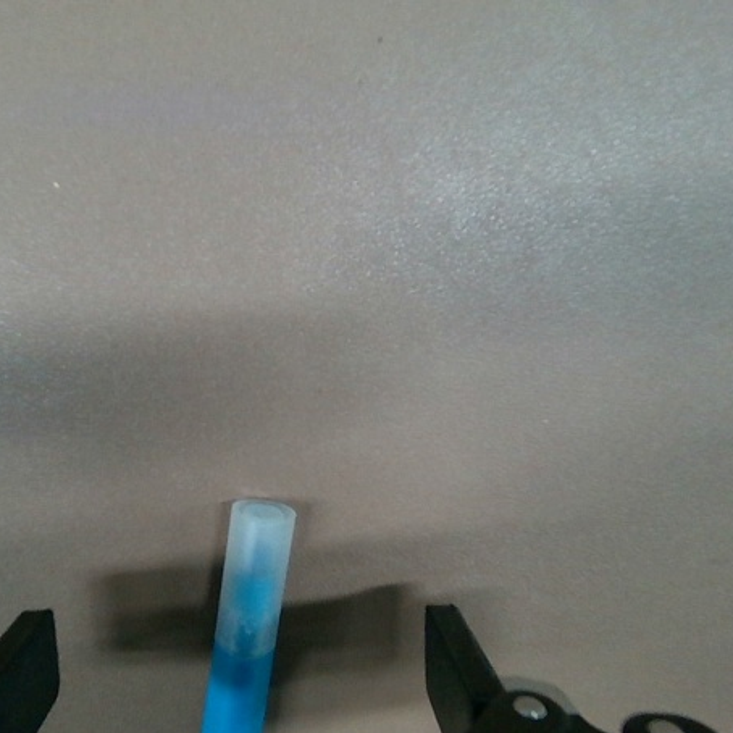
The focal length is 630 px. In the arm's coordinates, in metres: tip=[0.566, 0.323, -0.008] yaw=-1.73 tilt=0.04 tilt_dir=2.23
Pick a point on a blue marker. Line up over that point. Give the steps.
Blue marker: pixel (249, 646)
Spot straight below the gripper: (241, 617)
Offset right in the image ≈ 0.003 m
Offset up in the image ≈ 0.000 m
Image right, in the arm's axes = (cos(yaw), sin(yaw)) = (cos(-1.73), sin(-1.73)) = (-0.159, -0.987)
Image up, in the arm's axes = (-sin(yaw), cos(yaw)) = (0.987, -0.159)
Move = offset right · image right + offset up · image up = 0.003 · (-0.159, -0.987) + 0.000 · (0.987, -0.159) = (0.000, -0.003) m
Goal = tip + move = (0.566, 0.323) + (0.000, -0.003) = (0.566, 0.320) m
Distance to move = √(0.000² + (-0.003)²) = 0.003 m
Lined up before the move (within 0.02 m)? 0.003 < 0.02, so yes
